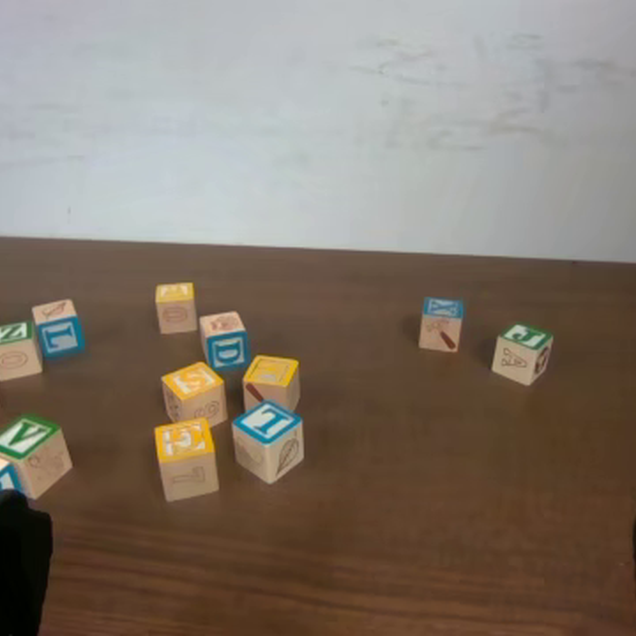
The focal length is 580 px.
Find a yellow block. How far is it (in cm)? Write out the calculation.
Location: (182, 439)
Endpoints: (155, 446), (208, 434)
Size in pixels = √((208 - 155)² + (446 - 434)²) = 54 px
Real size ≈ 3.0 cm
Distance from the camera = focal length · real size / size in pixels = 580 · 3.0 / 54 = 32.2 cm
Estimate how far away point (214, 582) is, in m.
0.278
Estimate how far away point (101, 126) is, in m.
0.593
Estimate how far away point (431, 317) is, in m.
0.456
